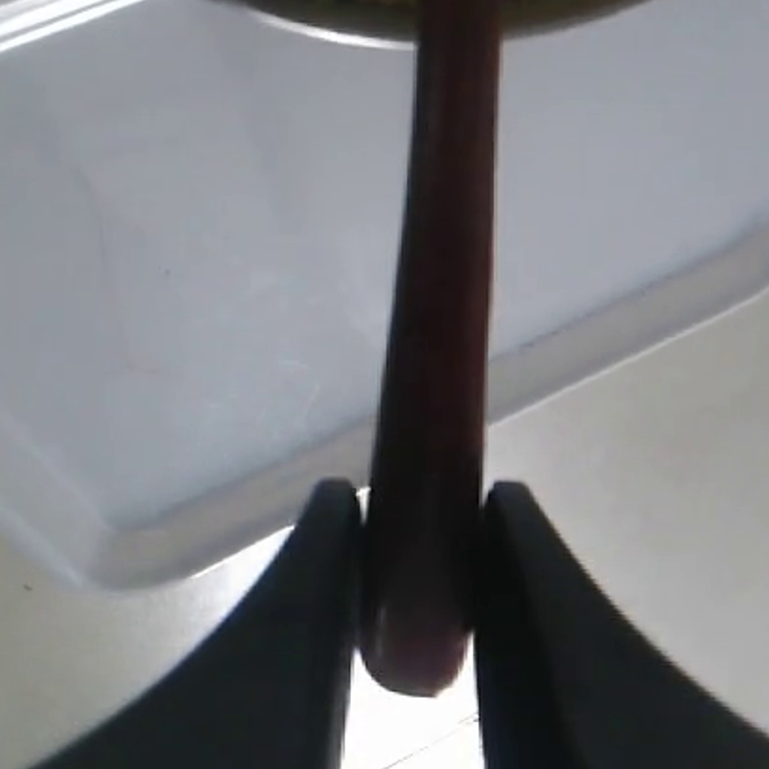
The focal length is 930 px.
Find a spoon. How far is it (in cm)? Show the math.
Location: (425, 483)
Edge pixels: (396, 292), (488, 299)
Size in the image = √((488 - 396)² + (299 - 292)²) = 92 px
Actual size ≈ 1.1 cm
Distance from the camera = focal length · actual size / size in the image = 930 · 1.1 / 92 = 11.1 cm
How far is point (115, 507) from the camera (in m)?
0.259
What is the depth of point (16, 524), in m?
0.244
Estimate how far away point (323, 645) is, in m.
0.081
